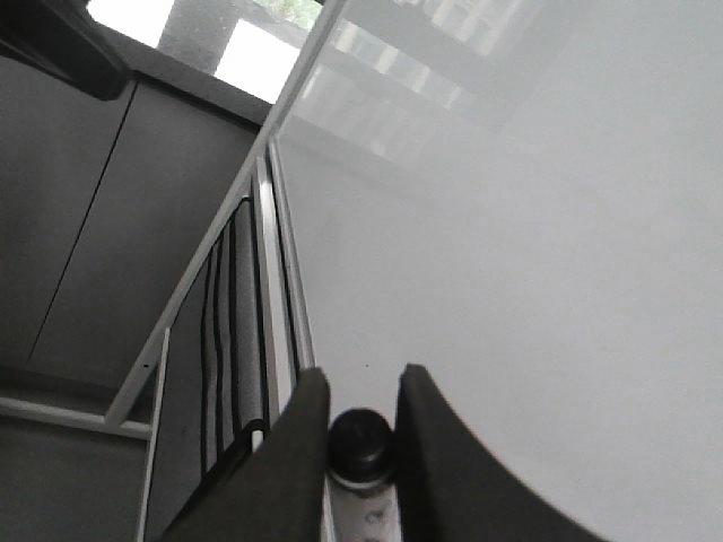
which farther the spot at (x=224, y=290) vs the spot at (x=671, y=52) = the spot at (x=224, y=290)
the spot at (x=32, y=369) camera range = 1053mm
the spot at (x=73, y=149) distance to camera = 819mm
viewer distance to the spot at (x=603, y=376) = 228mm
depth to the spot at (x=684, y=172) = 228mm
